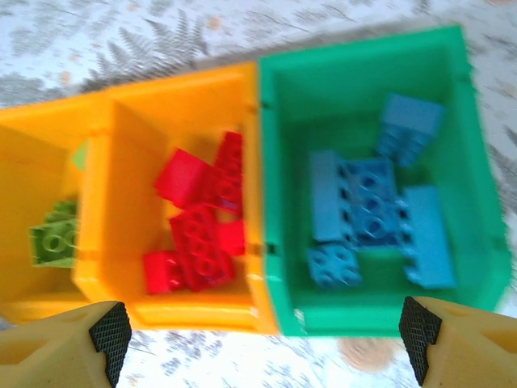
To bring the lime lego at pixel (56, 238) and the gripper together by moving only the lime lego at pixel (56, 238), which way should it go in the camera view: right or left? -> Right.
From the camera's view, which side of the gripper is the lime lego at pixel (56, 238) on, left or right? -> Left.
